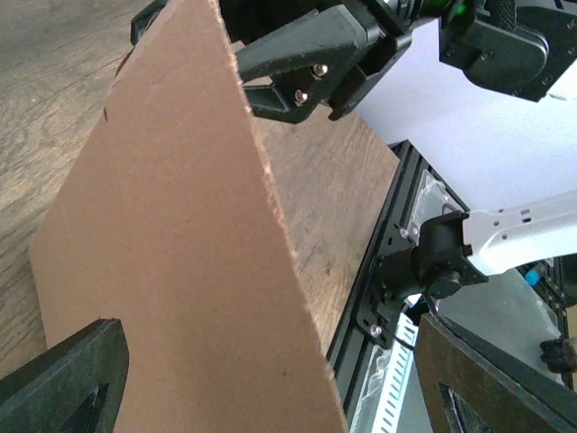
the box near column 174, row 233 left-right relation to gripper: Left
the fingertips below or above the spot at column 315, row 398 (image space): Above
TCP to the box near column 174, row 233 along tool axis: 2.7 centimetres
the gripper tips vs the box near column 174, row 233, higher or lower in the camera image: Lower
